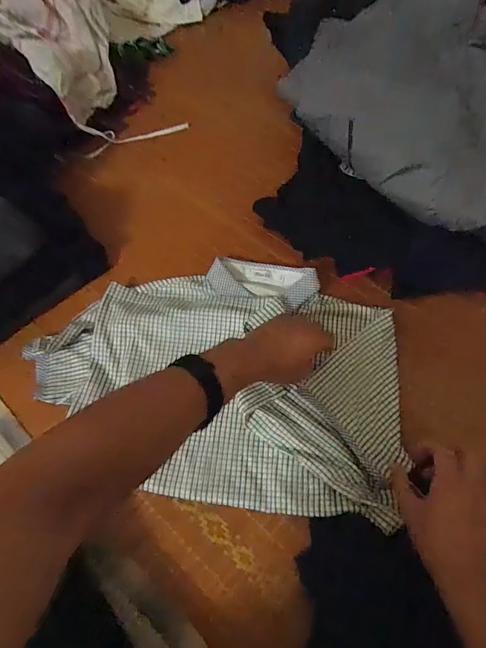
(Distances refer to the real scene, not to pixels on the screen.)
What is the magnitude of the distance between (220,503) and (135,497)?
116 millimetres

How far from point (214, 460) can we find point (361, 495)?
0.20m

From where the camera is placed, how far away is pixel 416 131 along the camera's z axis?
56.0cm

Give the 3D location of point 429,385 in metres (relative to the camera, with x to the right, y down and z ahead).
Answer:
(0.277, 0.091, 0.551)

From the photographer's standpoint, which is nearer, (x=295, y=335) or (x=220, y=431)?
(x=295, y=335)

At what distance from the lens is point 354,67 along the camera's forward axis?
545 mm

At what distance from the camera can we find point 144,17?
3.278ft

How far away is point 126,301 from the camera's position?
637 mm

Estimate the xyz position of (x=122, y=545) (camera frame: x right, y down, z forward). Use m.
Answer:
(-0.157, 0.288, 0.487)

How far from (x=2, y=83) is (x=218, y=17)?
0.63 m

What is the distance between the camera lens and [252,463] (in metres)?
0.53

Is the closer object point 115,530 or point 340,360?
point 115,530

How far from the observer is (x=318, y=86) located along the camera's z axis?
567mm

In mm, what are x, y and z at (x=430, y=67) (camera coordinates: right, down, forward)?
(265, -363, 523)

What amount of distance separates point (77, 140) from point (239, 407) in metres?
0.69

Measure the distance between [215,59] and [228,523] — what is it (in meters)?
1.04

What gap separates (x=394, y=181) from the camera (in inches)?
23.35

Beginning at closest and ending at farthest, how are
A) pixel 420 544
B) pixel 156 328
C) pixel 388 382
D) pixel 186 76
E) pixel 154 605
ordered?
pixel 420 544, pixel 154 605, pixel 388 382, pixel 156 328, pixel 186 76

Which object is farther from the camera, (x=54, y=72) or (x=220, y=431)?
(x=54, y=72)

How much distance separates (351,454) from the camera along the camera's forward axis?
1.663 ft

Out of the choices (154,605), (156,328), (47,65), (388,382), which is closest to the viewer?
(154,605)

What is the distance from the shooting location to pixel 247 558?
1.590 ft

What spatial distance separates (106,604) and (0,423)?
0.31m
